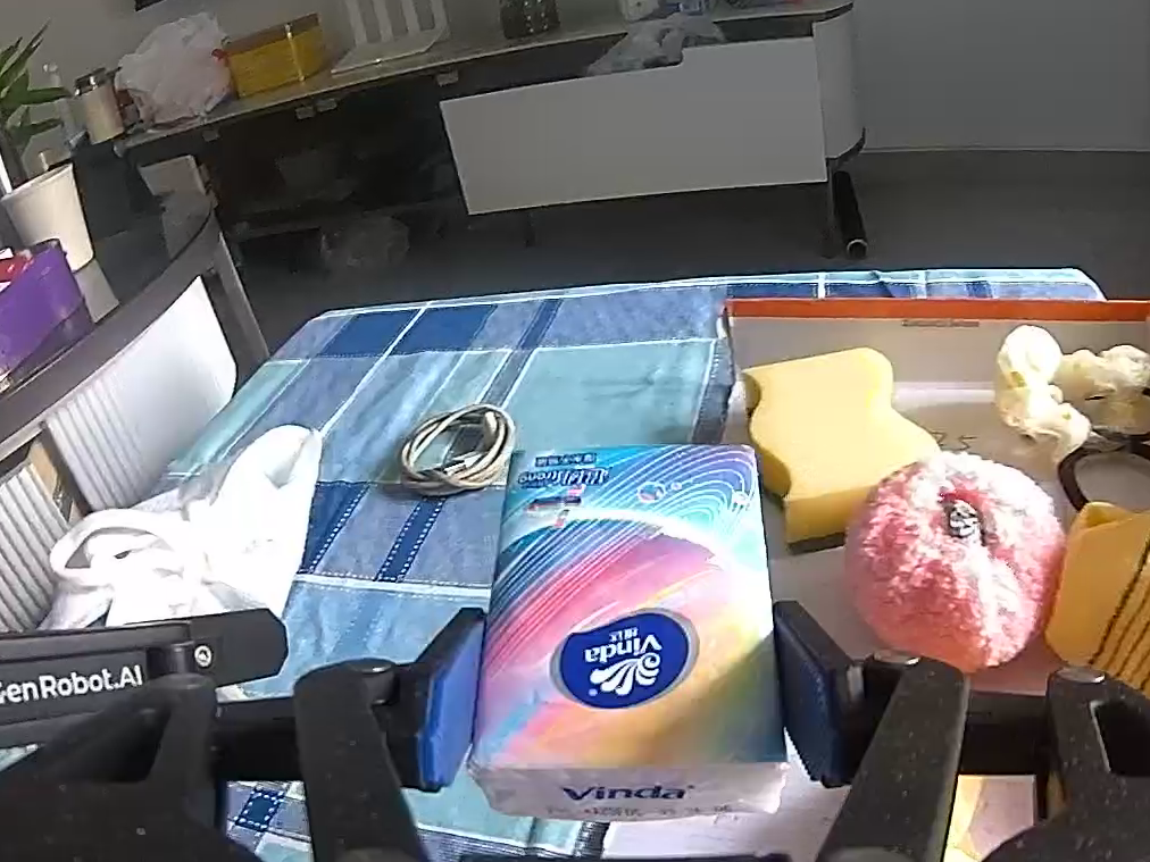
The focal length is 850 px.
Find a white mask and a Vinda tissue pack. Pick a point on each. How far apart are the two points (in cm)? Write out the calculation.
White mask: at (199, 536), depth ~ 18.8 cm
Vinda tissue pack: at (631, 627), depth ~ 12.3 cm
Offset in the image plane ~ 10.4 cm
Depth offset = 18.8 - 12.3 = 6.5 cm
Total distance = sqrt(offset in the image plane**2 + depth offset**2) = sqrt(10.4**2 + 6.5**2) = 12.3 cm
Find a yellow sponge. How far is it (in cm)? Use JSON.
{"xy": [830, 440], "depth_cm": 34.1}
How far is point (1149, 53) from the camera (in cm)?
132.6
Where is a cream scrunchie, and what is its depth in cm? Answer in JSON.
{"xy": [1063, 383], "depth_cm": 34.1}
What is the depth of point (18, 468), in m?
0.54
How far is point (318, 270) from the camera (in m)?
1.74
